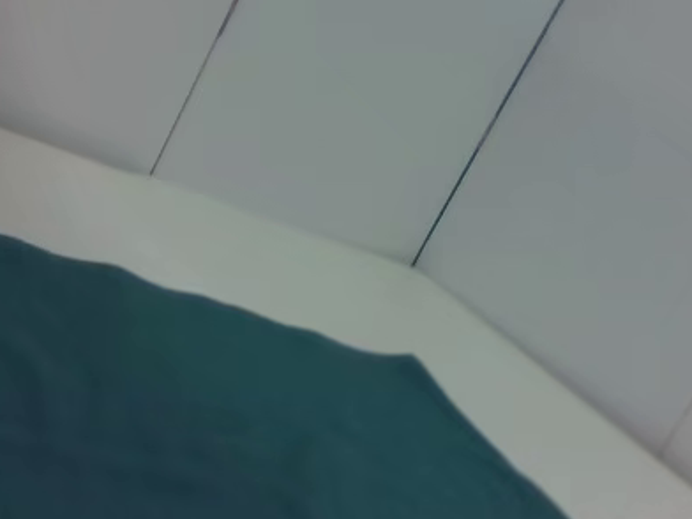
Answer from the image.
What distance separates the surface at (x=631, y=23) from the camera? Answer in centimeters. 114.5
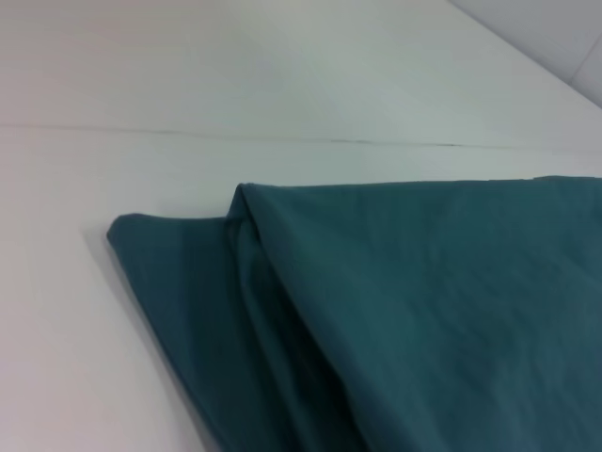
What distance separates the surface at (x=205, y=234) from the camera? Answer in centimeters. 29.4
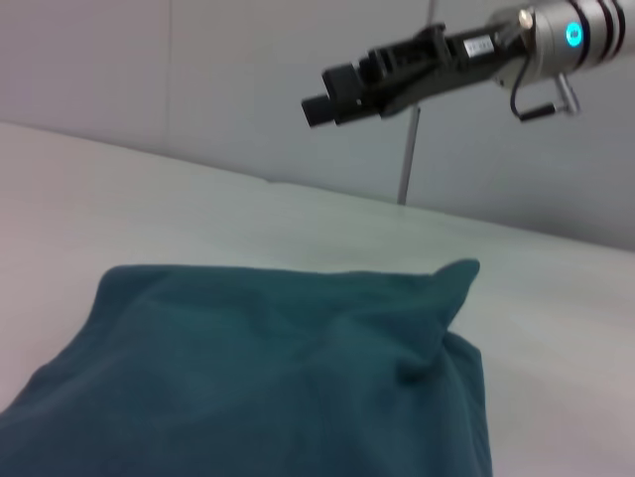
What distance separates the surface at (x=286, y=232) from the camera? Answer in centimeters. 65.2
